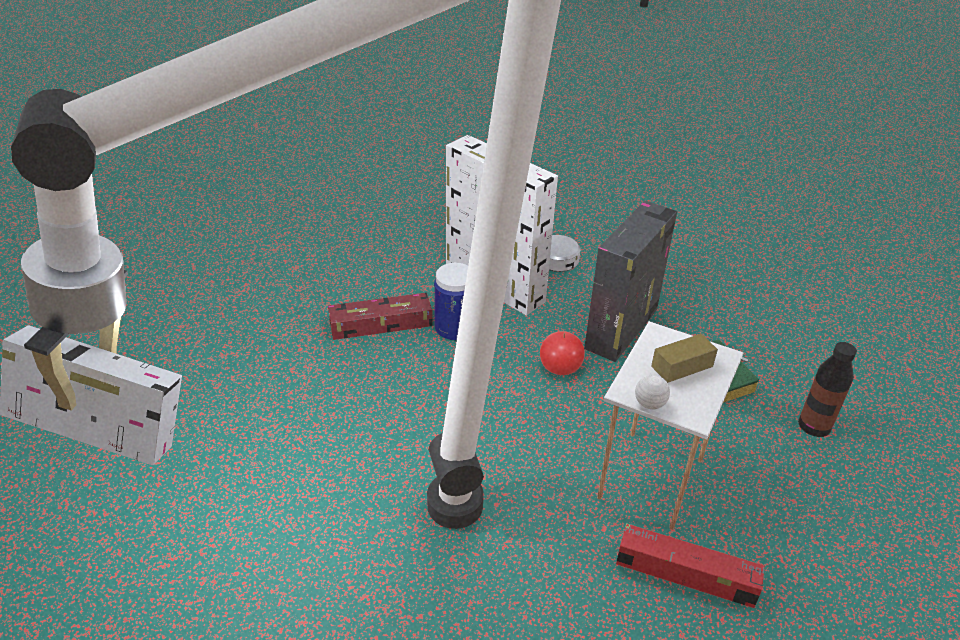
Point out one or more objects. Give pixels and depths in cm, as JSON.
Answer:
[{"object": "box", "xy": [684, 357], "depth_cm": 106.2}]

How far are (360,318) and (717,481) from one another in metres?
0.642

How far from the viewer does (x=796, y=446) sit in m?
1.278

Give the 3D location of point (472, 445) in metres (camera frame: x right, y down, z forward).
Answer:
(-0.010, 0.162, 1.067)

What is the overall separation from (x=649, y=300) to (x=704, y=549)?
19.91 inches

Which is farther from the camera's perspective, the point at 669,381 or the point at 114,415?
the point at 669,381

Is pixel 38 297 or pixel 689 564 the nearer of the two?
pixel 38 297

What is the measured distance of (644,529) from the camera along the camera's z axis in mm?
1099

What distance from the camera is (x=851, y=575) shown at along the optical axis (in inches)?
43.37

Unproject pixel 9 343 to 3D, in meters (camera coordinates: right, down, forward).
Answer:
(-0.481, 0.024, 0.844)

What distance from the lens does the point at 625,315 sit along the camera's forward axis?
4.459ft

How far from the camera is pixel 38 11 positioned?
2.632m

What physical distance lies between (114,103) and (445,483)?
621 millimetres

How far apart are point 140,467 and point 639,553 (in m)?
0.724

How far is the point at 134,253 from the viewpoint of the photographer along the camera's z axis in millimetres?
1627

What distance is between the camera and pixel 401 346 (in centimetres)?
143.4

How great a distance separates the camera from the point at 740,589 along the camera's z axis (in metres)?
1.047

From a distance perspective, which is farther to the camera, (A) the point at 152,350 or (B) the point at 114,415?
(A) the point at 152,350
